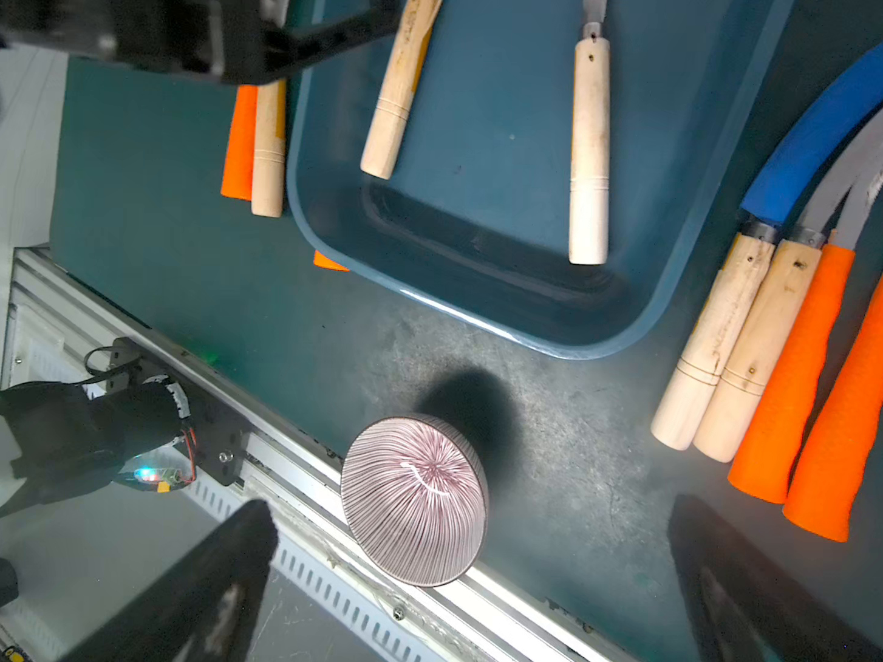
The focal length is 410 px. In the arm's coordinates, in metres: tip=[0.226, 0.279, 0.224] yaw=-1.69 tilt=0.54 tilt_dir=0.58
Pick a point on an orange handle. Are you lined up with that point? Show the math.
Orange handle: pixel (828, 478)
Spot straight below the gripper: (567, 356)
Offset right in the image ≈ 0.145 m
Offset up in the image ≈ -0.051 m
Image right, in the arm's axes = (cos(yaw), sin(yaw)) = (cos(-1.69), sin(-1.69)) = (-0.119, -0.993)
Image up, in the arm's axes = (-sin(yaw), cos(yaw)) = (0.993, -0.119)
Move = offset right × image right + offset up × image up = 0.145 × (-0.119, -0.993) + (-0.051) × (0.993, -0.119) = (-0.068, -0.138) m
New position = tip + move = (0.226, 0.279) + (-0.068, -0.138) = (0.158, 0.141) m
Length of the move = √((-0.068)² + (-0.138)²) = 0.154 m
Lined up (within 0.02 m)? 0.154 ≥ 0.02, so no
